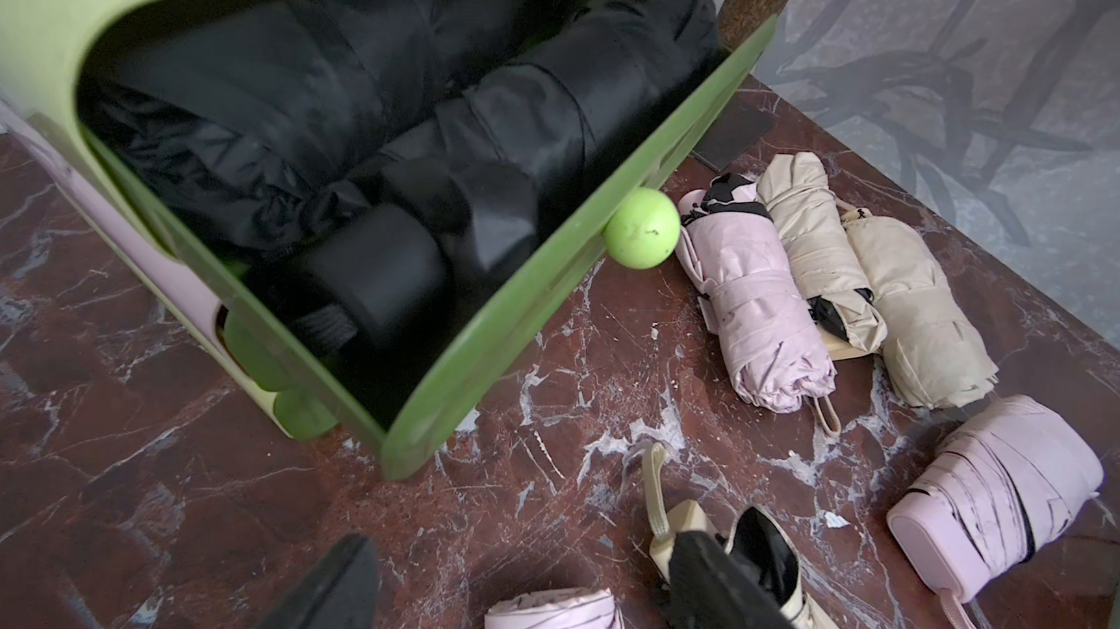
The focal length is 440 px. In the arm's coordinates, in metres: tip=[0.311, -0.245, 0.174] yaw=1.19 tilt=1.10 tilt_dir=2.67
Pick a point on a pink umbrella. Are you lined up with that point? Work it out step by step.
Pink umbrella: at (731, 254)
Going straight down, the gripper lands at: (469, 604)
Offset right in the image ≈ 0.177 m
Offset up in the image ≈ 0.204 m
Image right, in the arm's axes = (cos(yaw), sin(yaw)) = (cos(1.19), sin(1.19)) = (0.372, 0.928)
Image up, in the arm's axes = (-sin(yaw), cos(yaw)) = (-0.928, 0.372)
Move = offset right × image right + offset up × image up = 0.177 × (0.372, 0.928) + 0.204 × (-0.928, 0.372) = (-0.123, 0.240) m
New position = tip + move = (0.311, -0.245) + (-0.123, 0.240) = (0.188, -0.005) m
Distance to move = √((-0.123)² + 0.240²) = 0.270 m
Lined up (within 0.02 m)? 0.270 ≥ 0.02, so no
